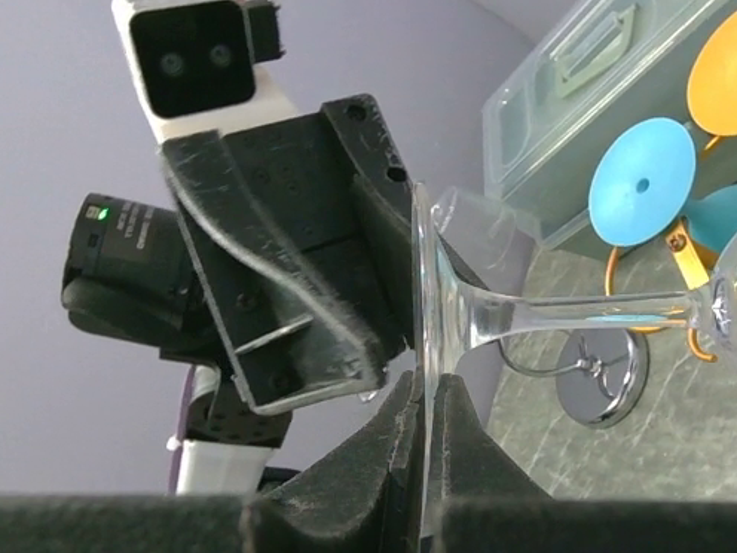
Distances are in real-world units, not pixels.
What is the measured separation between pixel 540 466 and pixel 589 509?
2.897ft

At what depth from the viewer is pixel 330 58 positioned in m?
0.94

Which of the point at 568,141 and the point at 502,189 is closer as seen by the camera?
the point at 568,141

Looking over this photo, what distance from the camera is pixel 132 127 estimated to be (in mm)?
855

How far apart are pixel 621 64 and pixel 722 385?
0.34 meters

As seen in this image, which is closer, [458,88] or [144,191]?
[144,191]

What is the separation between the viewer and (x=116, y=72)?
2.789ft

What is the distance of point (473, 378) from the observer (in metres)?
1.00

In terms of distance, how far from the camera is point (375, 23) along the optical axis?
0.97 m

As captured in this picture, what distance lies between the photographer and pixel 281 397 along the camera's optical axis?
8.81 inches

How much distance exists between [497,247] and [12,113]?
582mm

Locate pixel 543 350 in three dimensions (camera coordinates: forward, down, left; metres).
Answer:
(0.906, 0.106, -0.253)

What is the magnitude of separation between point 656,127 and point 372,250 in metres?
0.20

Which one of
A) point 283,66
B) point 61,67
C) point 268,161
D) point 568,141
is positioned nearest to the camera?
point 268,161

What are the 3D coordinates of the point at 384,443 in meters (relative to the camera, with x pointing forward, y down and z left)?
(0.097, 0.025, -0.003)

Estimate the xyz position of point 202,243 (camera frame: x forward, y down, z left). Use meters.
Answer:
(0.230, -0.011, 0.055)

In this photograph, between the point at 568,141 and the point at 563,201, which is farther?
the point at 563,201

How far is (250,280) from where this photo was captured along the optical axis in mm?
229

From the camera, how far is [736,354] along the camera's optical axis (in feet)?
0.50

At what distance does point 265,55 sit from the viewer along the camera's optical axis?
10.34 inches

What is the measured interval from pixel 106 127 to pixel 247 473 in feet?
1.92

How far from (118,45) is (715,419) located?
82.6cm

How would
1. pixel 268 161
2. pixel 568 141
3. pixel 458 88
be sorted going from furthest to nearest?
pixel 458 88 > pixel 568 141 > pixel 268 161
